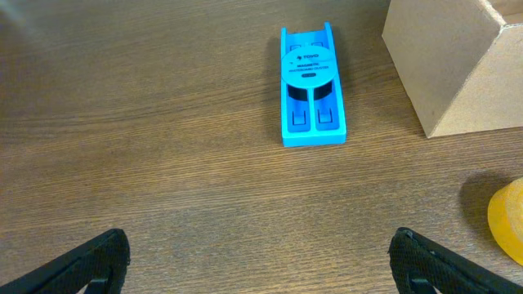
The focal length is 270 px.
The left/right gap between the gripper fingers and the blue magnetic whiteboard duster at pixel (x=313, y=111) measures 4 cm to the right.
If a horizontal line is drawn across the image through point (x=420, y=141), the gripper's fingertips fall below it.
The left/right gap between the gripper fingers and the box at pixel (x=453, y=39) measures 12 cm to the right.
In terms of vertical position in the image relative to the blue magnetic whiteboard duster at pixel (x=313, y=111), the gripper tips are further down.
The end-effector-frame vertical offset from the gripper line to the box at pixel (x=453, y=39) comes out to 6 cm up.
